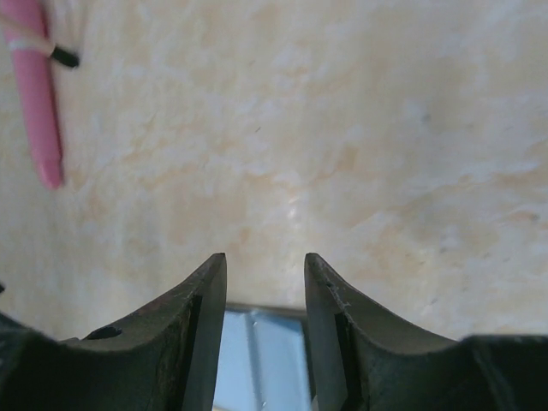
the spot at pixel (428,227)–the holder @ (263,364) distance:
17.3 centimeters.
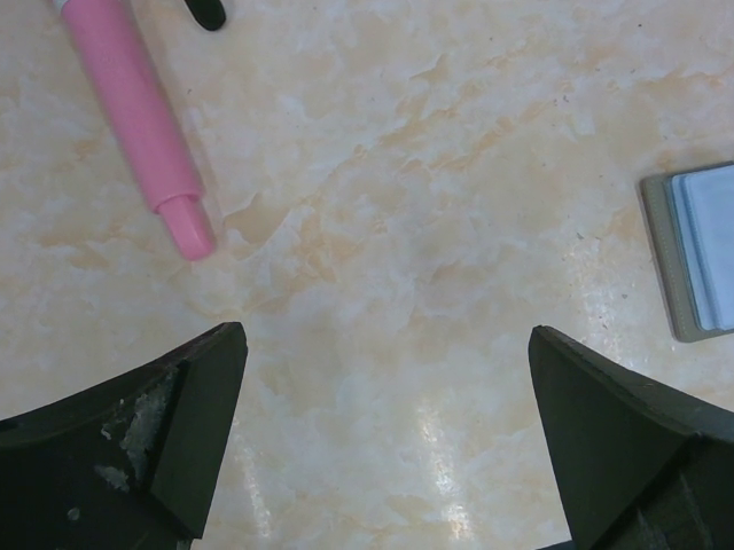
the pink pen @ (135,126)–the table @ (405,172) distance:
16.3 centimeters.
